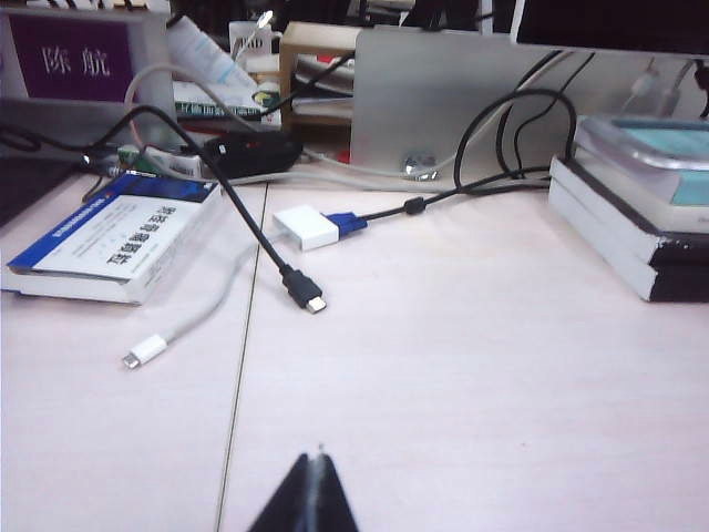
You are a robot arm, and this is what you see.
depth to the booklet near <111, 238> ... 39.8cm
lens-to-white adapter near <306, 227> distance ... 46.4cm
distance between the booklet near <111, 238> and the white adapter near <306, 227> ... 16.1cm
farther target (the spot at pixel <624, 143>, the spot at pixel <512, 200>) ... The spot at pixel <512, 200>
the spot at pixel <54, 231> depth estimate ... 40.1cm
farther object (the spot at pixel <657, 99> | the spot at pixel <569, 337>) ... The spot at pixel <657, 99>
front-most of the spot at pixel <482, 357>, the spot at pixel <321, 180> ... The spot at pixel <482, 357>
